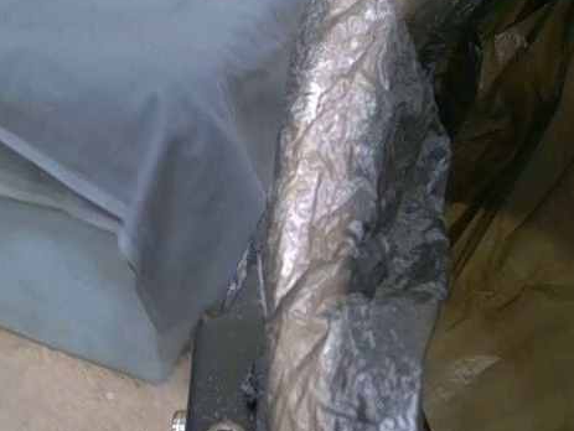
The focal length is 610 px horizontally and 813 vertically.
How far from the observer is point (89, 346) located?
26.70 inches

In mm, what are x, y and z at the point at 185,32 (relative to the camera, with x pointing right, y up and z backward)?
(-97, 128, -576)

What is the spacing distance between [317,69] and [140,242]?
407 millimetres

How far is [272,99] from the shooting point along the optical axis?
0.668 m

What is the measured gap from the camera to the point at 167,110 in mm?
506

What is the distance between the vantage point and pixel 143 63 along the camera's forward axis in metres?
0.523

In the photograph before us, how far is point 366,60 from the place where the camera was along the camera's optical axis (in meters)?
0.122

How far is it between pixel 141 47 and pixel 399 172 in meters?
0.463

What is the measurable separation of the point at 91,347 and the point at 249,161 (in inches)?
10.28

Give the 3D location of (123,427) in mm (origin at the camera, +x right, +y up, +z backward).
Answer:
(-174, -170, -628)

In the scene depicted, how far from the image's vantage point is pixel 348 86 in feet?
0.395

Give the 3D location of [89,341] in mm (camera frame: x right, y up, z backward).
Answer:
(-225, -108, -674)

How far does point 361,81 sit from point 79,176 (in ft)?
1.491

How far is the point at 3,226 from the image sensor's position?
63.7 cm

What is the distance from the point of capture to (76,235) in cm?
60.4

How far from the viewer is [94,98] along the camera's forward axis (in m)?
0.511
